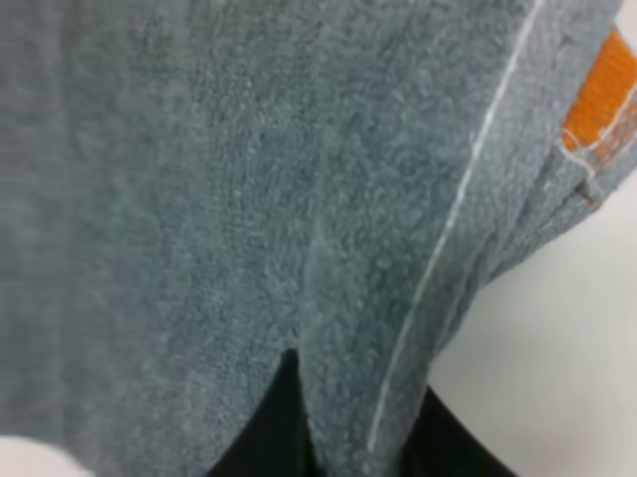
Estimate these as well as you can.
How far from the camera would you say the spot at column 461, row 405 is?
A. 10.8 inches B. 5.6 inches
A. 10.8 inches
